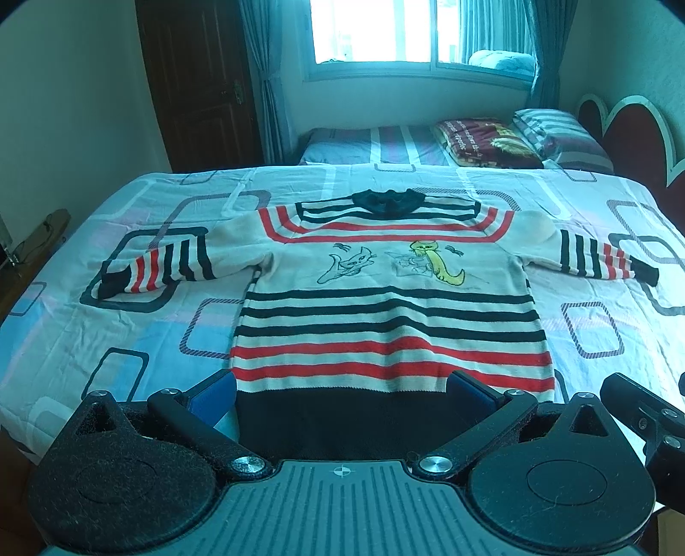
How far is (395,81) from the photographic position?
5.657 ft

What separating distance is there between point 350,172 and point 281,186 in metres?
0.179

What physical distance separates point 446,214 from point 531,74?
2.218 m

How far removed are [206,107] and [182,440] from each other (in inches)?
95.88

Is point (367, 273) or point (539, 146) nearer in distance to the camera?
point (367, 273)

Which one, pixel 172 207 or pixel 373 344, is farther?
pixel 172 207

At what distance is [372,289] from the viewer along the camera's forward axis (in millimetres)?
458

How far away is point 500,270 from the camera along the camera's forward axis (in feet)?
1.557

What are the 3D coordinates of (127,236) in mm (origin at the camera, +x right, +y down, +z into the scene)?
(-528, -148, 629)

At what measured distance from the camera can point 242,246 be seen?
53.5 cm

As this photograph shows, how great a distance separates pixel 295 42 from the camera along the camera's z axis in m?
1.547

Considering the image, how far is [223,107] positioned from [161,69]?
24.59 inches

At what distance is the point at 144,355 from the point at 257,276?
8.76 inches

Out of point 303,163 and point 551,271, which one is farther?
point 303,163

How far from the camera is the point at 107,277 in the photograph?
0.521m

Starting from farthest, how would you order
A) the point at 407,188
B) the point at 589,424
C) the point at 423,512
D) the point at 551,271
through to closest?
1. the point at 407,188
2. the point at 551,271
3. the point at 589,424
4. the point at 423,512

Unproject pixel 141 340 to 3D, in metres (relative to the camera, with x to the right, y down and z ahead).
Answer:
(-0.318, 0.067, 0.419)

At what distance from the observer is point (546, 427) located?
8.2cm

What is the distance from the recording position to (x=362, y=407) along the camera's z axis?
1.115 ft

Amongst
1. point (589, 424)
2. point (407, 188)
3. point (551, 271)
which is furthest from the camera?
point (407, 188)

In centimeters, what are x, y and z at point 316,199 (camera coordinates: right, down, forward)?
(-6.5, -21.4, 67.5)

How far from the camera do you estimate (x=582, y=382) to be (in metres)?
0.325

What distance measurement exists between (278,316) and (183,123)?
89.56 inches
